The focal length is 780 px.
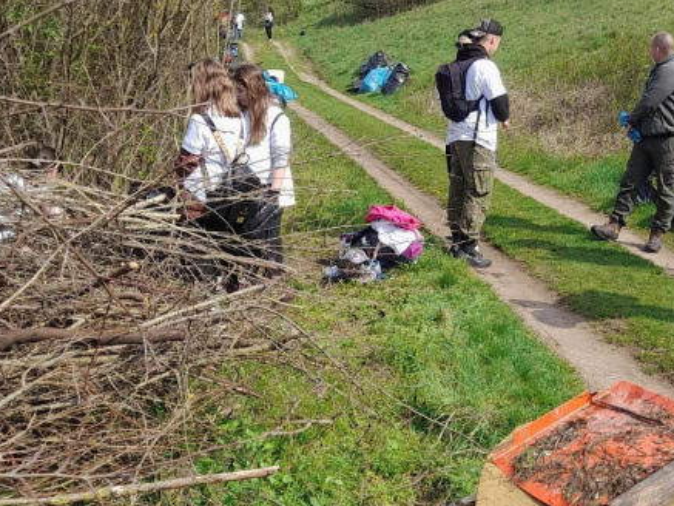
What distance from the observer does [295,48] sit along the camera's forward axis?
3703 cm

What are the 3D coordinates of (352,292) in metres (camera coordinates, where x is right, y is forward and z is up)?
(0.14, 6.67, -0.33)

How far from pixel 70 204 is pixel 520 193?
7.20m

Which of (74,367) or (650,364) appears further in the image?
(650,364)

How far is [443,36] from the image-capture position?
102ft

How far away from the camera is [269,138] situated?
18.7ft

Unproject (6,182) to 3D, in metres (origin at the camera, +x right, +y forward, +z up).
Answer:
(-0.97, 2.43, 0.21)

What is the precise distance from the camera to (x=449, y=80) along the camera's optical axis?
7072 millimetres

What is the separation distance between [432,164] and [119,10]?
635cm

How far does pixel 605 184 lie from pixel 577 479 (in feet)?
25.5

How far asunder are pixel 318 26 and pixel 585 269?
40691 millimetres

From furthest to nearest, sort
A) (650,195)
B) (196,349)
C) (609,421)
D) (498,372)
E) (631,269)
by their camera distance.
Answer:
1. (650,195)
2. (631,269)
3. (498,372)
4. (196,349)
5. (609,421)

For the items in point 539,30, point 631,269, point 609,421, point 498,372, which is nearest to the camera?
point 609,421

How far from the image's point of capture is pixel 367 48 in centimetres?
3163

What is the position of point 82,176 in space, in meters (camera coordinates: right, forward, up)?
(-1.87, 6.03, 0.57)

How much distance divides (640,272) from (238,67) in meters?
4.11

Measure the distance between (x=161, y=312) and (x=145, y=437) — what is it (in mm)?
734

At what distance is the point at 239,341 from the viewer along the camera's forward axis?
4543 mm

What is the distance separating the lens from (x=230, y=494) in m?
4.05

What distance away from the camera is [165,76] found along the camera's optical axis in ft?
22.7

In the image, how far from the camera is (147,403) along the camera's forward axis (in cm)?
426

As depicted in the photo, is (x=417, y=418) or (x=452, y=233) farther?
(x=452, y=233)

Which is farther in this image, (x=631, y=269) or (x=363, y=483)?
(x=631, y=269)
